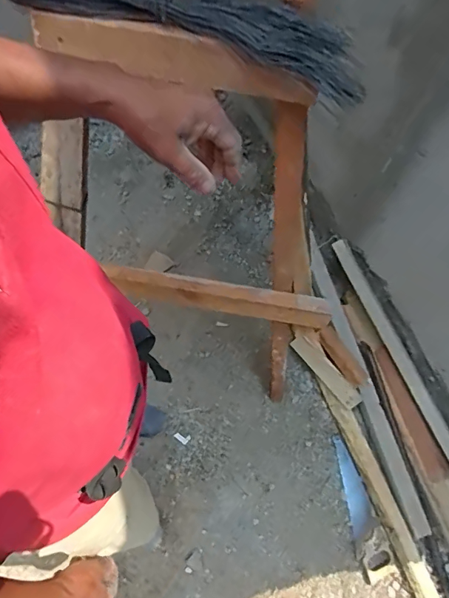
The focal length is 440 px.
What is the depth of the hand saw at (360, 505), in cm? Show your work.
Edge pixels: (333, 436), (388, 575)
Physical size ≈ 44.6 cm
Size in pixels = √((388 - 333)² + (575 - 436)²) = 149 px
Distance from the camera = focal length × physical size / size in pixels = 440 × 44.6 / 149 = 131.7 cm
